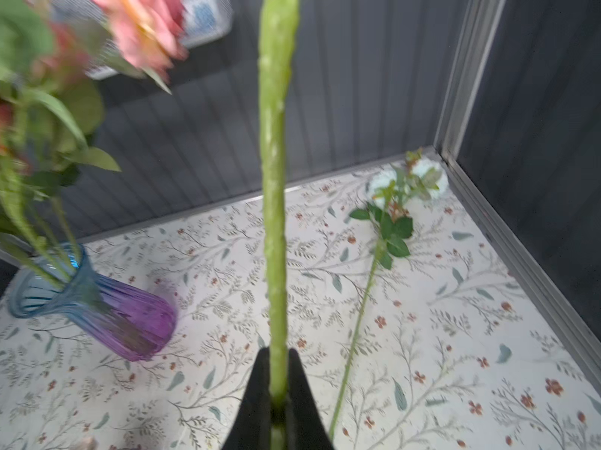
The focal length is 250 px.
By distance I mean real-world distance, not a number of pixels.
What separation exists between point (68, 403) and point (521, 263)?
801mm

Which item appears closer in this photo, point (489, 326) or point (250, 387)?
point (250, 387)

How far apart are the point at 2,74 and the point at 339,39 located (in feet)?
1.482

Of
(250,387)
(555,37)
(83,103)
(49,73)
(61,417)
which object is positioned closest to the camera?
(250,387)

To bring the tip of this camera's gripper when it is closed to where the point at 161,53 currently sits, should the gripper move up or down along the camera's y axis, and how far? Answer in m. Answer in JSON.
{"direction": "up", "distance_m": 0.152}

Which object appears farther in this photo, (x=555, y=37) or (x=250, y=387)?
(x=555, y=37)

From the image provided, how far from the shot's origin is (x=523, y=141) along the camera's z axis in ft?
1.407

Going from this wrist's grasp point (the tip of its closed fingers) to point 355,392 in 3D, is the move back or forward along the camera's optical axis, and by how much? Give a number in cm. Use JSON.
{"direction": "forward", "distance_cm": 26.8}

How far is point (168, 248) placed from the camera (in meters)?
0.586

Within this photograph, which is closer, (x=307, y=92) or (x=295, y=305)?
(x=295, y=305)

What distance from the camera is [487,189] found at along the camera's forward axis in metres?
0.541

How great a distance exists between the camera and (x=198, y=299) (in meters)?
0.492

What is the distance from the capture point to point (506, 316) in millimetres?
387

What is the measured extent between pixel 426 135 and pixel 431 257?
0.997 ft

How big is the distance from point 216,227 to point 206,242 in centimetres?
4.3

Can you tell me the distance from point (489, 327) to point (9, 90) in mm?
545

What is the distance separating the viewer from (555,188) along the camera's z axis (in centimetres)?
39.7

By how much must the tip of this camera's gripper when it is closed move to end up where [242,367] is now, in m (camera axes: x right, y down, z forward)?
(-0.087, 0.167, 0.311)

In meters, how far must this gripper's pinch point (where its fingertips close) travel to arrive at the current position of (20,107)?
0.218

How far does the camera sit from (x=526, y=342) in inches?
14.40

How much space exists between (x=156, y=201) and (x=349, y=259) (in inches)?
20.35

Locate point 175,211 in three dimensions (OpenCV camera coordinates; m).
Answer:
(-0.356, -0.037, 0.684)

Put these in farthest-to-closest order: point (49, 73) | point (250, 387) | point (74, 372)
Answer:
point (74, 372), point (49, 73), point (250, 387)

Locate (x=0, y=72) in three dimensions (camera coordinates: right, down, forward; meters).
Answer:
(-0.165, -0.079, 0.122)

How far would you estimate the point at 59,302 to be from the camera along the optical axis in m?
0.281

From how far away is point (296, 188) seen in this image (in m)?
0.620

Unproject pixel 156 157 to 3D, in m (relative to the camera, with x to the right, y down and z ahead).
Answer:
(-0.334, -0.147, 0.551)
